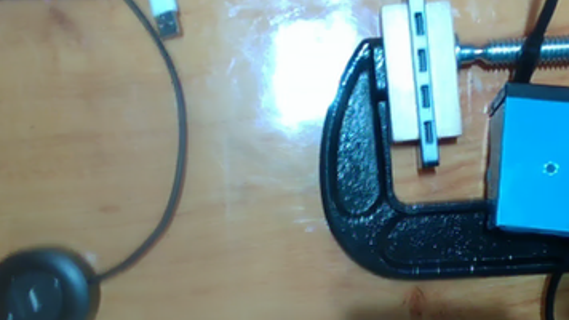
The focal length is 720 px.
I want to know how far the black curved clamp seen at (365, 207) is from the camera. [centimetres]
Answer: 41 cm.
Not the pixel distance, the real one: how far is the round black puck seen at (42, 296) from the black curved clamp seen at (365, 207)? [centimetres]
Answer: 19 cm.
Give the depth of the spot at pixel (443, 100) relative to the camera. [centimetres]
Answer: 40 cm.
Give the depth of the round black puck seen at (42, 296) relative to the camera. [centimetres]
Answer: 42 cm.
need distance the spot at pixel (11, 104) to the spot at pixel (48, 116)
[centimetres]
Answer: 2 cm.
How much distance lies between the spot at pixel (45, 284) and the spot at pixel (272, 200), point to point? [centimetres]
Answer: 14 cm.
